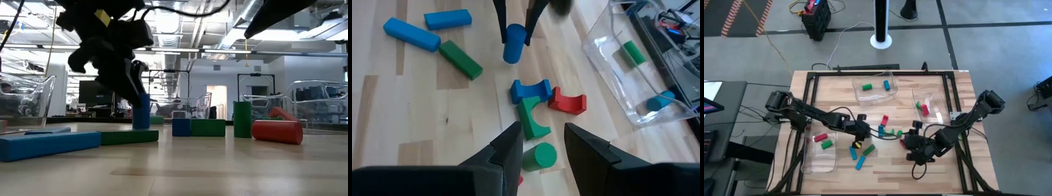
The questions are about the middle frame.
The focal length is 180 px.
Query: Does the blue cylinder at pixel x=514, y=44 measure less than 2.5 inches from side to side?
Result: yep
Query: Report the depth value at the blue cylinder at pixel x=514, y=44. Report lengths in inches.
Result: 10.5
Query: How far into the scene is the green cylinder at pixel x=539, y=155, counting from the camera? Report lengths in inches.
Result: 8.2
